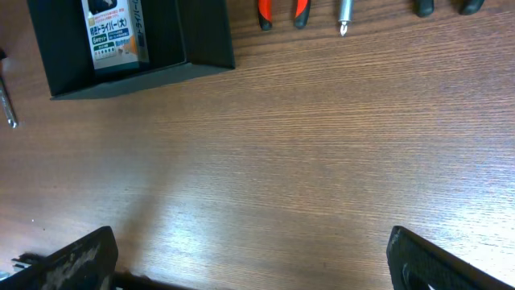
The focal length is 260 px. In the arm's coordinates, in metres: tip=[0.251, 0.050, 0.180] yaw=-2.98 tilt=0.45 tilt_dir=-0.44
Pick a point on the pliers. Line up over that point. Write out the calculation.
Pliers: pixel (263, 25)
Where the gripper would land: (324, 147)
Offset right in the image ~ -0.064 m
Offset up in the image ~ 0.122 m
Image right, in the arm's axes = (cos(yaw), sin(yaw)) = (cos(-2.98), sin(-2.98)) = (-0.987, -0.161)
Image up, in the arm's axes = (-sin(yaw), cos(yaw)) = (0.161, -0.987)
Move = offset right * image right + offset up * image up = -0.064 * (-0.987, -0.161) + 0.122 * (0.161, -0.987) = (0.083, -0.110) m
New position = tip + move = (0.251, 0.050) + (0.083, -0.110) = (0.334, -0.060) m
Distance to move = sqrt(0.083**2 + (-0.110)**2) = 0.138 m
Lined up to begin with (within 0.02 m)? 0.138 >= 0.02, so no
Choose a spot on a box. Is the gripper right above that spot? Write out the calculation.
Box: pixel (113, 16)
Where the gripper would land: (324, 147)
Offset right in the image ~ -0.248 m
Offset up in the image ~ 0.145 m
Image right, in the arm's axes = (cos(yaw), sin(yaw)) = (cos(-2.98), sin(-2.98)) = (-0.987, -0.161)
Image up, in the arm's axes = (-sin(yaw), cos(yaw)) = (0.161, -0.987)
Move = offset right * image right + offset up * image up = -0.248 * (-0.987, -0.161) + 0.145 * (0.161, -0.987) = (0.268, -0.103) m
New position = tip + move = (0.251, 0.050) + (0.268, -0.103) = (0.519, -0.053) m
Distance to move = sqrt(0.268**2 + (-0.103)**2) = 0.287 m
Lined up (within 0.02 m)? 0.287 >= 0.02, so no
